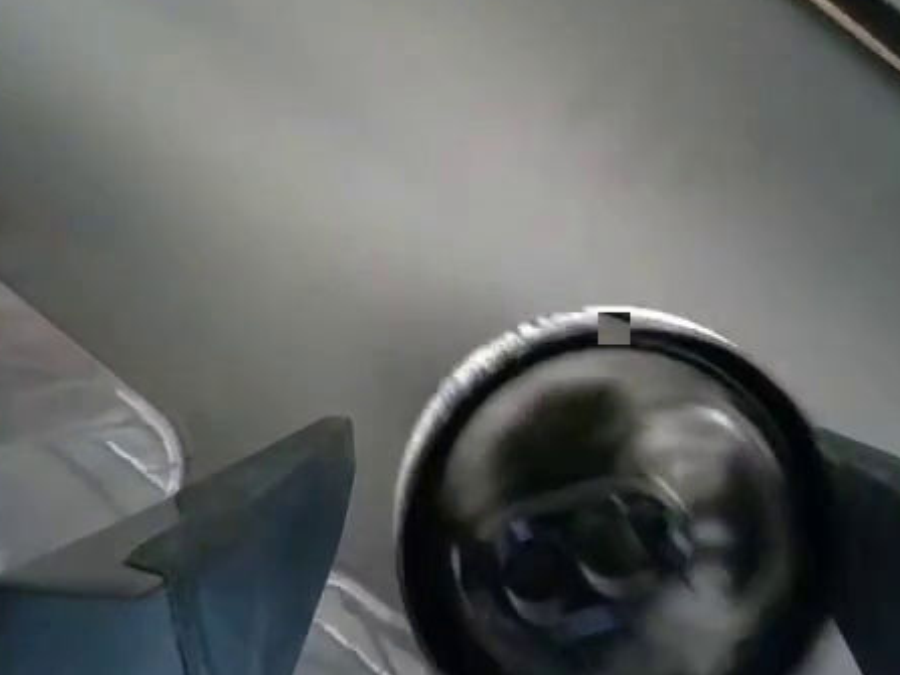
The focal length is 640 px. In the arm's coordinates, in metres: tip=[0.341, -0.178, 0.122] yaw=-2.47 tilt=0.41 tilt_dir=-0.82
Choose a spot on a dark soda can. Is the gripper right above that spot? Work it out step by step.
Dark soda can: at (607, 486)
Going straight down, the gripper lands at: (566, 432)
Error right in the image ≈ 0.002 m
Error up in the image ≈ -0.002 m
Image right, in the arm's axes = (cos(yaw), sin(yaw)) = (cos(-2.47), sin(-2.47)) = (-0.783, -0.622)
Image up, in the arm's axes = (-sin(yaw), cos(yaw)) = (0.622, -0.783)
Move = error right × image right + error up × image up = 0.002 × (-0.783, -0.622) + (-0.002) × (0.622, -0.783) = (-0.003, 0.000) m
Goal = tip + move = (0.341, -0.178) + (-0.003, 0.000) = (0.338, -0.178) m
Distance to move = √((-0.003)² + 0.000²) = 0.003 m
Lined up (within 0.02 m)? 0.003 < 0.02, so yes
